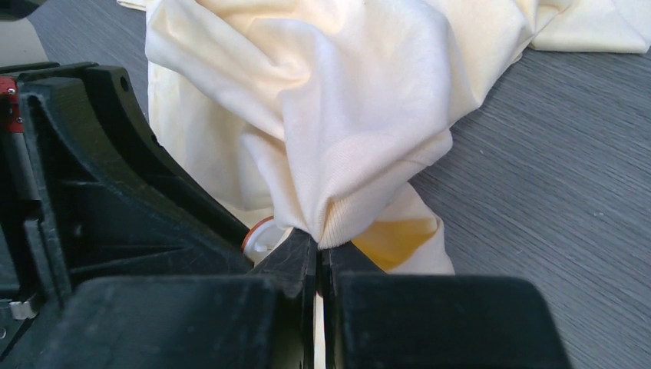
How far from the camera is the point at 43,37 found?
15.15 inches

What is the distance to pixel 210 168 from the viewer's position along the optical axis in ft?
0.79

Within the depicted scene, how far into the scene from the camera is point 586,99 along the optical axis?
201 mm

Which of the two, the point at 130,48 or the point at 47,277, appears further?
the point at 130,48

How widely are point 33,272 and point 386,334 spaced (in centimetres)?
16.5

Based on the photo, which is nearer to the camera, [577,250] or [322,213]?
[322,213]

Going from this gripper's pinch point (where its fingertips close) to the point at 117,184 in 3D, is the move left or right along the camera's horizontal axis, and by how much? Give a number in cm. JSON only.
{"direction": "left", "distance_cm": 8.2}

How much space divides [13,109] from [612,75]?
297 millimetres

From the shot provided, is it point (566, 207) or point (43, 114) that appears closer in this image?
point (43, 114)

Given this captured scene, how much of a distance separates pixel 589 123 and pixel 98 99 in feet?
0.88

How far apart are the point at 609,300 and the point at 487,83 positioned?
0.14 meters

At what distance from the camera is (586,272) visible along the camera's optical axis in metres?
0.19

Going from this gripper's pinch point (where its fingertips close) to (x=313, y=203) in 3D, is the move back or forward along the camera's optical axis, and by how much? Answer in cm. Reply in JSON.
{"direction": "back", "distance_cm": 2.8}

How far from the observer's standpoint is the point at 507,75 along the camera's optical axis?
0.715 ft

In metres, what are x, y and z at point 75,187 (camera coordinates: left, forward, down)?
(0.102, 0.134, 0.001)

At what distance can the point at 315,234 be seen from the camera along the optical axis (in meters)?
0.11

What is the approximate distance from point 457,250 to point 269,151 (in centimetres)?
13.1

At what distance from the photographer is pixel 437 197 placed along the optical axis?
218mm

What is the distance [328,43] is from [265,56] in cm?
5.6

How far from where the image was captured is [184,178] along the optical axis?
0.567ft

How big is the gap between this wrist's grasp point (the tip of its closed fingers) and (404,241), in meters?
0.07

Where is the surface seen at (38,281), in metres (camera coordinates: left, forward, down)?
(0.119, 0.136, 0.040)

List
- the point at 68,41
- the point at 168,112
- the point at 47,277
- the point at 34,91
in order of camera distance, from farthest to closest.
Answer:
the point at 68,41
the point at 168,112
the point at 47,277
the point at 34,91

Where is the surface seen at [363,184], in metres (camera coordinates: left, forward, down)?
(-0.014, 0.126, 0.000)

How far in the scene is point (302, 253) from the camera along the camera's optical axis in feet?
0.32

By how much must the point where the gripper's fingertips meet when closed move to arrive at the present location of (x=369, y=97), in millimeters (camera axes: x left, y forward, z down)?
(-23, 4, -58)

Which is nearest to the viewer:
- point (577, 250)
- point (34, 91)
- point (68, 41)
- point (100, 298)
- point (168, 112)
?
point (100, 298)
